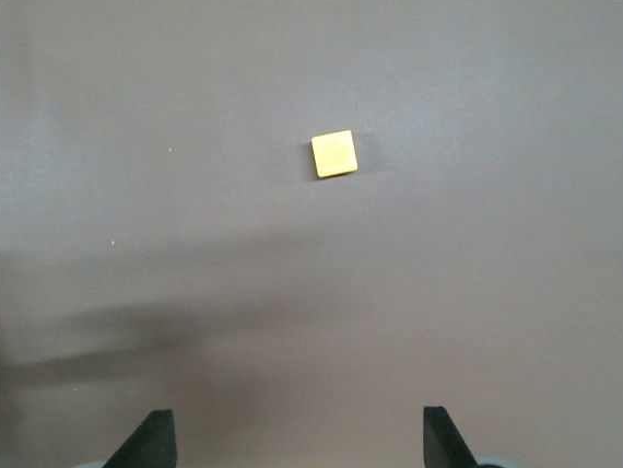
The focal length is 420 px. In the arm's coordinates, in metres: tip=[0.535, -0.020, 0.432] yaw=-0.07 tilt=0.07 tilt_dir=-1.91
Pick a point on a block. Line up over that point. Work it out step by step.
Block: pixel (333, 153)
Spot straight below the gripper: (322, 246)
Gap right in the picture ≈ 0.017 m
Gap up in the picture ≈ 0.124 m
Picture right, in the arm's axes = (cos(yaw), sin(yaw)) = (cos(-0.07), sin(-0.07)) = (0.998, -0.070)
Picture up, in the arm's axes = (-sin(yaw), cos(yaw)) = (0.070, 0.998)
Move = gap right × picture right + gap up × picture up = 0.017 × (0.998, -0.070) + 0.124 × (0.070, 0.998) = (0.026, 0.123) m
New position = tip + move = (0.535, -0.020) + (0.026, 0.123) = (0.561, 0.103) m
Length of the move = √(0.026² + 0.123²) = 0.126 m
Lined up before the move (within 0.02 m)? 0.126 ≥ 0.02, so no
